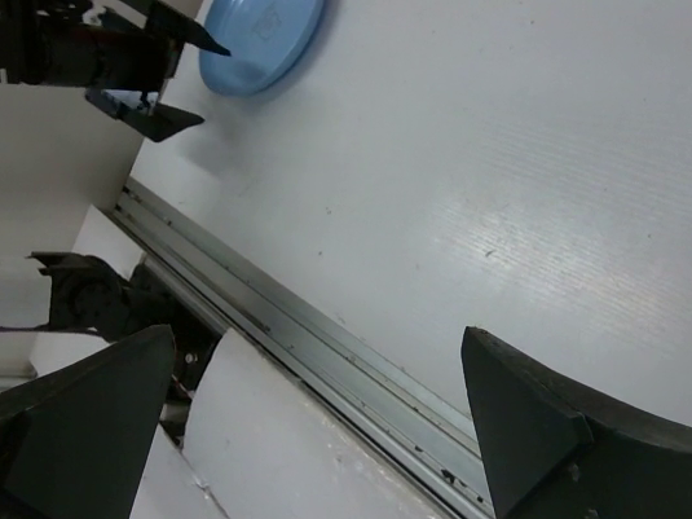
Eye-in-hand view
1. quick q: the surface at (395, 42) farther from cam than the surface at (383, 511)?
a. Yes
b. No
a. Yes
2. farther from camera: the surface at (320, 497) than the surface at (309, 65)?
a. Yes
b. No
b. No
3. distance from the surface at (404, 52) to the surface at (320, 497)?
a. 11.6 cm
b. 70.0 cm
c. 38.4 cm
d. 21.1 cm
c. 38.4 cm
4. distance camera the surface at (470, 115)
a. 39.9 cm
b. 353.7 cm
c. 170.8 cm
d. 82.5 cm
a. 39.9 cm
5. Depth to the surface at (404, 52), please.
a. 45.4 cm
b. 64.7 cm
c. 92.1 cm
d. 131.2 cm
a. 45.4 cm
